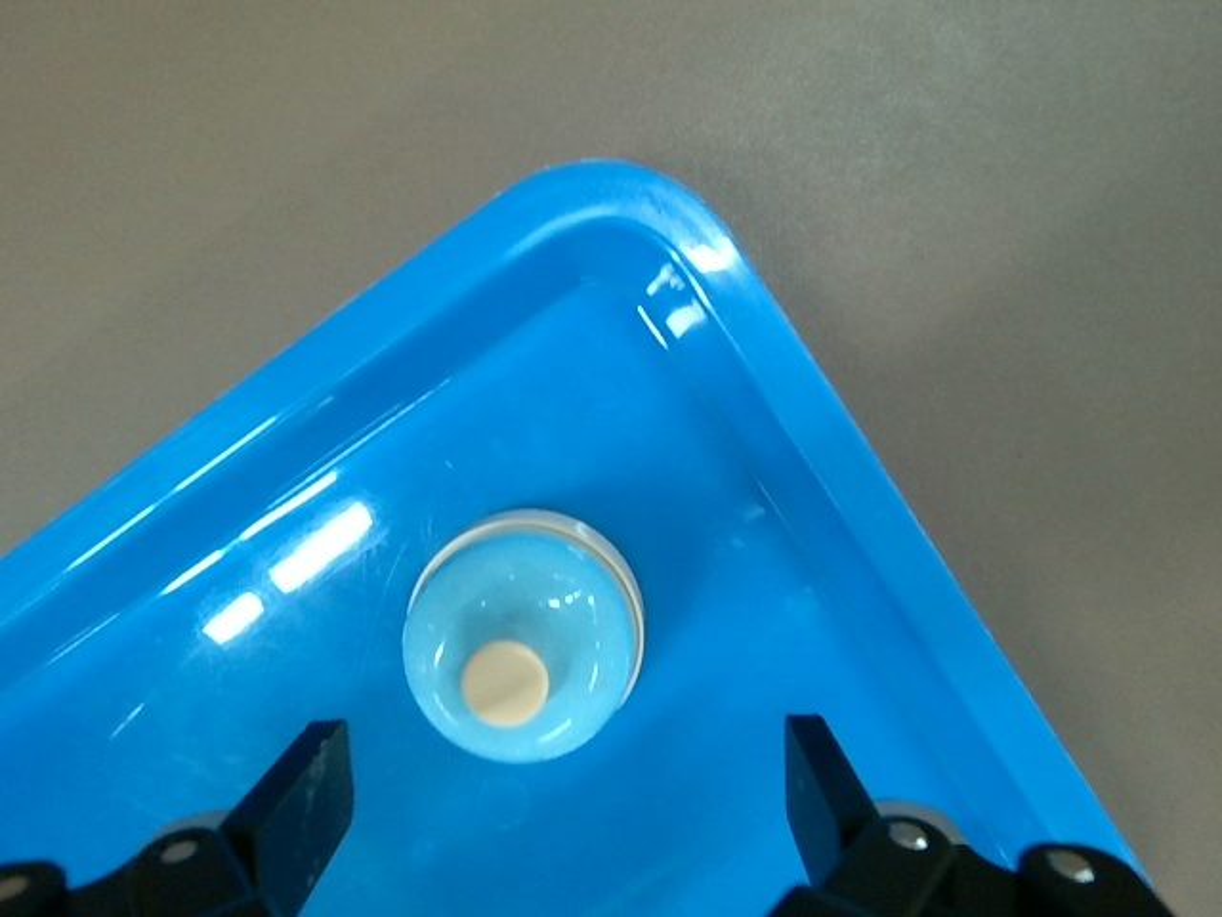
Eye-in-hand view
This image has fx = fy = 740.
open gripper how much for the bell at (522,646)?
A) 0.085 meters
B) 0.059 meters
B
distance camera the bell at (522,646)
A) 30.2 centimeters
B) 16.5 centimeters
B
